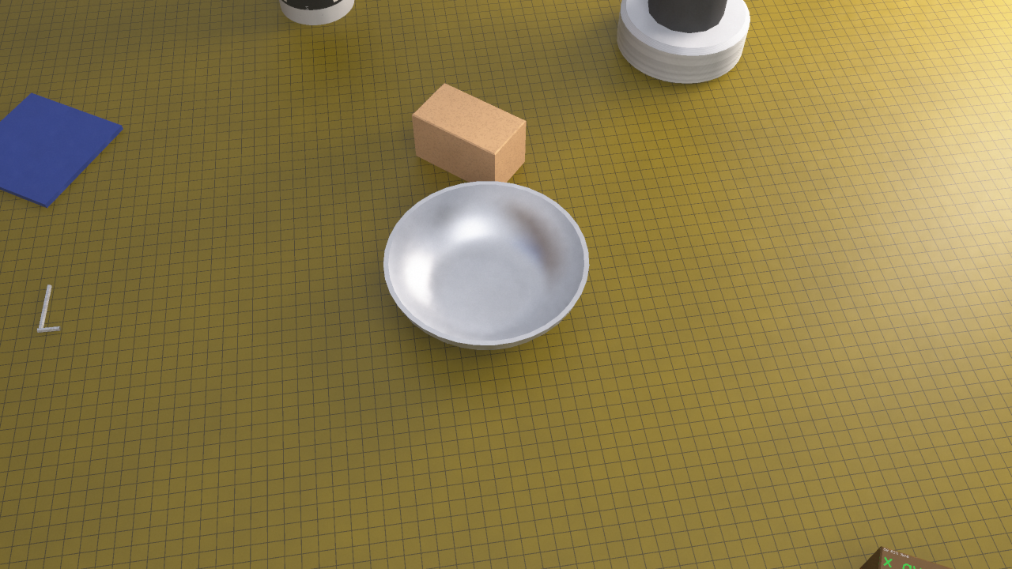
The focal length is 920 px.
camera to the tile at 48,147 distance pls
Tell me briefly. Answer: About 665 millimetres.
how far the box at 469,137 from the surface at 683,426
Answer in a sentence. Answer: They're about 236 millimetres apart.
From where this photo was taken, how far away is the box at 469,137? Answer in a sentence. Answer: The box at 469,137 sits about 621 millimetres away.
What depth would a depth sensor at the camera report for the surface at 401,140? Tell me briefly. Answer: Roughly 676 millimetres.
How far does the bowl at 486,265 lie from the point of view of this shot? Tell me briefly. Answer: Estimated at 605 millimetres.
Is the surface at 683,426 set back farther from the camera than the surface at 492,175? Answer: no
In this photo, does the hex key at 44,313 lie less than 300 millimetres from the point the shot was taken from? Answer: no
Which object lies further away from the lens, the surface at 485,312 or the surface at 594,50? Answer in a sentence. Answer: The surface at 594,50, it's more distant.
